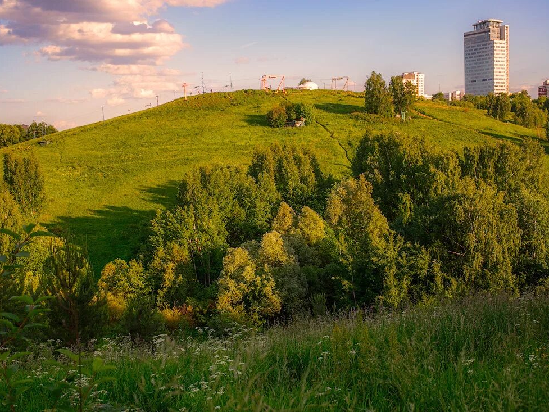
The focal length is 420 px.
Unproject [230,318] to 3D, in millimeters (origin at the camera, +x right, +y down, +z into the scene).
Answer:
(-2898, 7414, 28004)

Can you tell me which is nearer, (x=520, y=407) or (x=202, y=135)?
(x=520, y=407)

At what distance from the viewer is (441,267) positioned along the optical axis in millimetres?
28741

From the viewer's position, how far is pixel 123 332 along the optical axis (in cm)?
1585

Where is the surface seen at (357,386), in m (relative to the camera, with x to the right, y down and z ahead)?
(0.81, 1.76, 4.15)

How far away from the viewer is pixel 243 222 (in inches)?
1769

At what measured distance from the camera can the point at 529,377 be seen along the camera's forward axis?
12.1ft

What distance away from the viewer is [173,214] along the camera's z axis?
4159cm

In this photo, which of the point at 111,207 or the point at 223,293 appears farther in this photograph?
the point at 111,207

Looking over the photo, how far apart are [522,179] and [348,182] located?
19320 mm

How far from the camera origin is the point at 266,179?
48.6 metres

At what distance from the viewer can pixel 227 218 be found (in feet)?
148

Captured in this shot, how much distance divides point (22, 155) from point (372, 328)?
75319mm

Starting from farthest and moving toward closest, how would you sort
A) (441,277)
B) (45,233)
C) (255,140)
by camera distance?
(255,140) > (441,277) > (45,233)

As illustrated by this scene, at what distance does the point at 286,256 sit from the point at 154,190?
31.5 metres

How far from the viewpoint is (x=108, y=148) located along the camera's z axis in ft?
244

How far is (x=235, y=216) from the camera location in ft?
148

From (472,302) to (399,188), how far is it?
37.7 meters

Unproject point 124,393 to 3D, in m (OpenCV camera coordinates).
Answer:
(-1.67, 2.09, 4.71)

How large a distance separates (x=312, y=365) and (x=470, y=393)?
5.62 feet

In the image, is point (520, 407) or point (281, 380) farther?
point (281, 380)

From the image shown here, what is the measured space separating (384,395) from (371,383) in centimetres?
29

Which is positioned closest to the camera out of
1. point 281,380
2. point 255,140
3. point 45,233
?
point 45,233
